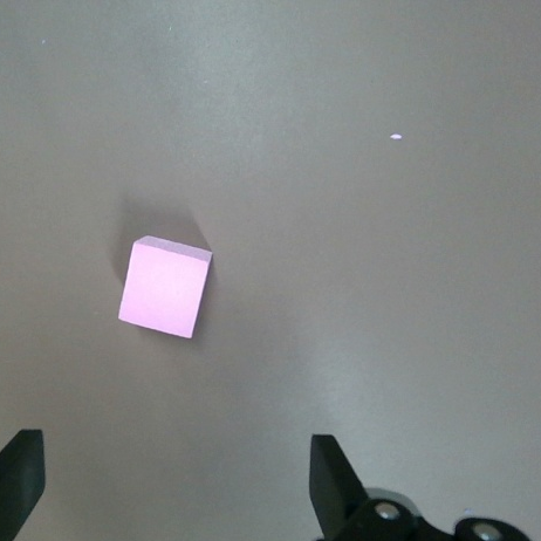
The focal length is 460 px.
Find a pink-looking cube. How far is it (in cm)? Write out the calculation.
Position in the image: (168, 272)
Endpoints: (126, 276), (200, 294)
Apparent size = √((200 - 126)² + (294 - 276)²) = 76 px
True size ≈ 5.9 cm
Distance from the camera = focal length · true size / apparent size = 460 · 5.9 / 76 = 35.7 cm
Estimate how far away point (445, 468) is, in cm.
43.1
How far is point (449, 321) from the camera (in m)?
0.404
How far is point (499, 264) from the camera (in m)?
0.392
